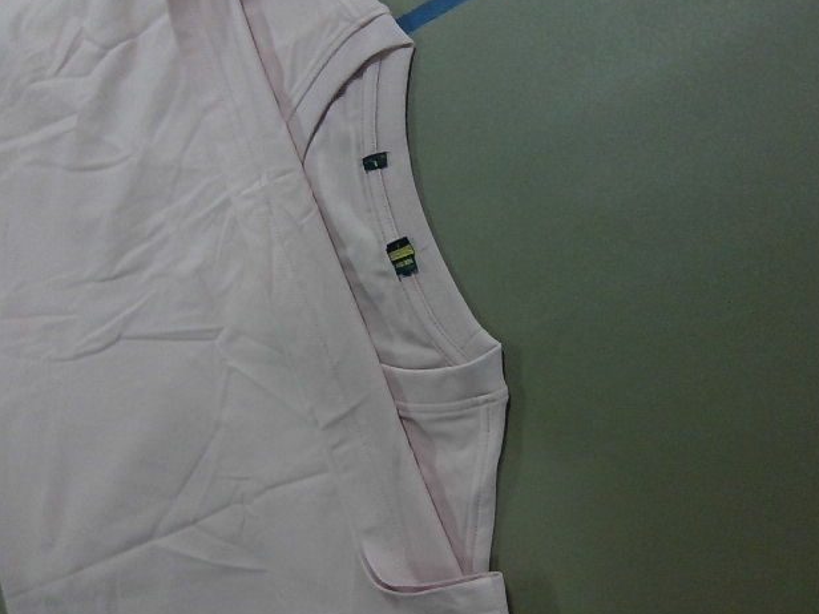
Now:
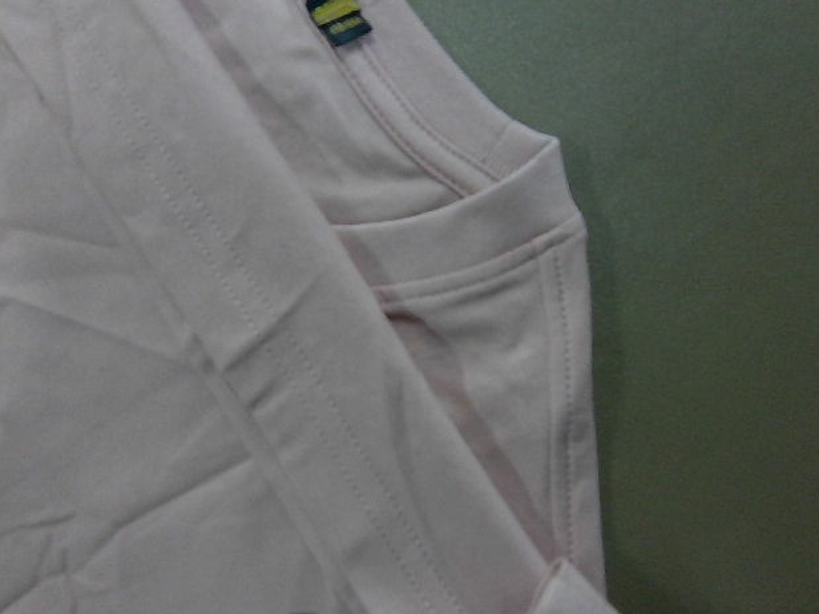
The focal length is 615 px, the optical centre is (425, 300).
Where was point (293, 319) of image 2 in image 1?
[357, 410]
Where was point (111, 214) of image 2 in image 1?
[283, 338]
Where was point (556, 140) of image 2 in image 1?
[500, 344]
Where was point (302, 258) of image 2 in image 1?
[365, 381]
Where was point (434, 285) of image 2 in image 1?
[426, 408]
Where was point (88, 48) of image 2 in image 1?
[283, 251]
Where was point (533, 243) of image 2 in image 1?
[478, 398]
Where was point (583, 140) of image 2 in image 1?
[516, 346]
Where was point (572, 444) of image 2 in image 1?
[480, 507]
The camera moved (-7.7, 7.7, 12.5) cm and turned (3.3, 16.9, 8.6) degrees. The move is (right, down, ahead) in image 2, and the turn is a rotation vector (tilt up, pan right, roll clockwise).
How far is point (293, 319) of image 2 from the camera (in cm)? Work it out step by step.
Same point in image 1: (357, 410)
Lens distortion: small
Without the rotation = (357, 410) rotated by (-3.3, -16.9, -8.6) degrees = (182, 481)
Disparity in y = 481 − 319 = 162 px
Pixels from centre = 481 − 300 = 181 px
Depth = (focal length × move down − pixels from centre × move ahead) / disparity = (615 × 7.7 − 181 × 12.5) / 162 = (4735.5 − 2262.5) / 162 = 2473 / 162 = 15.3 cm
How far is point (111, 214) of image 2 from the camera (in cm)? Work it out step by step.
Same point in image 1: (283, 338)
Lens distortion: small
Without the rotation = (283, 338) rotated by (-3.3, -16.9, -8.6) degrees = (82, 419)
Disparity in y = 419 − 214 = 205 px
Pixels from centre = 419 − 300 = 119 px
Depth = (focal length × move down − pixels from centre × move ahead) / disparity = (615 × 7.7 − 119 × 12.5) / 205 = (4735.5 − 1487.5) / 205 = 3248 / 205 = 15.8 cm
